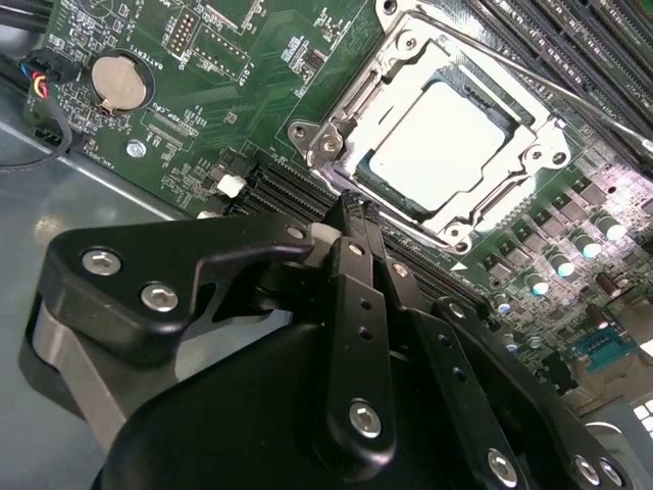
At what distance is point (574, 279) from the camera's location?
0.668 feet

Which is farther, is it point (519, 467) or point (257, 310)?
point (257, 310)

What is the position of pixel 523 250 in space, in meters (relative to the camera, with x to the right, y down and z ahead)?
(0.095, 0.004, 0.191)

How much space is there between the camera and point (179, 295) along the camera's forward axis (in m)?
0.07

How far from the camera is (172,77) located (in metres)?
0.15

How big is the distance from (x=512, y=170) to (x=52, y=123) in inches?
7.53

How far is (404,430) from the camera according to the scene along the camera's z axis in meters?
0.07

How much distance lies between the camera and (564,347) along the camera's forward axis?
0.759ft

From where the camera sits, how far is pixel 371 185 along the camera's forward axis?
176mm

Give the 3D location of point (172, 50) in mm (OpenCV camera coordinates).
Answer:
(-56, -71, 149)

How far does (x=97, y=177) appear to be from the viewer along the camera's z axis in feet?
0.56

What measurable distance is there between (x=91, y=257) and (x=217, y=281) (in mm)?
28

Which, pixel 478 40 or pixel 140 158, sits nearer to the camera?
pixel 478 40

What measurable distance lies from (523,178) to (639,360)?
12.6 cm

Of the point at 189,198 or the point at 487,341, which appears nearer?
the point at 487,341

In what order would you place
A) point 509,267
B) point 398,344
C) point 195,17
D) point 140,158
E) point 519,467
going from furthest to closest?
point 509,267
point 140,158
point 195,17
point 398,344
point 519,467

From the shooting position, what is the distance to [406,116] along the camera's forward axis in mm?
153

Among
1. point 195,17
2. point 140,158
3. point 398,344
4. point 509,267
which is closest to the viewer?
point 398,344

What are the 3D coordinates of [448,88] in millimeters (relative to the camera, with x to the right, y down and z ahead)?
(45, -56, 147)

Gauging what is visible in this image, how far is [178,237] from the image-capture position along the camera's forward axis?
0.09 metres

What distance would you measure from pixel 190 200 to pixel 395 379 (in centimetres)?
13.4

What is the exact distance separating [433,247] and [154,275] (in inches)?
5.74

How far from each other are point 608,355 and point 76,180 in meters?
0.28
